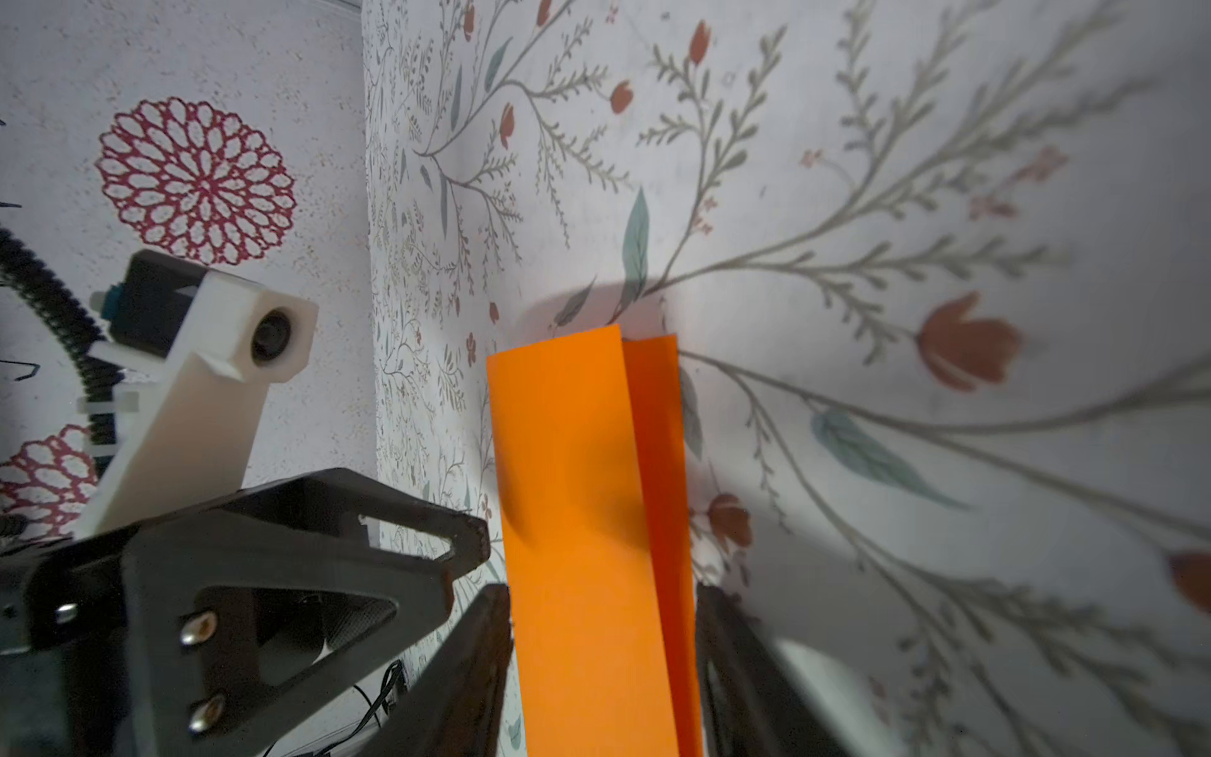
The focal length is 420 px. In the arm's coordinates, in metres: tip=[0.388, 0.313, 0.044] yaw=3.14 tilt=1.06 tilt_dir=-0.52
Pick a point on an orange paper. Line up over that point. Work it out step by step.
Orange paper: pixel (599, 666)
Going straight down, the gripper lands at: (642, 592)
Error right in the image ≈ -0.016 m
Error up in the image ≈ -0.026 m
Image right, in the arm's axes = (cos(yaw), sin(yaw)) = (cos(3.14), sin(3.14)) = (-1.000, 0.002)
Image up, in the arm's axes = (-sin(yaw), cos(yaw)) = (-0.002, -1.000)
Move = error right × image right + error up × image up = -0.016 × (-1.000, 0.002) + (-0.026) × (-0.002, -1.000) = (0.016, 0.026) m
New position = tip + move = (0.388, 0.313) + (0.016, 0.026) = (0.404, 0.339) m
Length of the move = √(0.016² + 0.026²) = 0.031 m
Lined up already (within 0.02 m)? 0.031 ≥ 0.02, so no
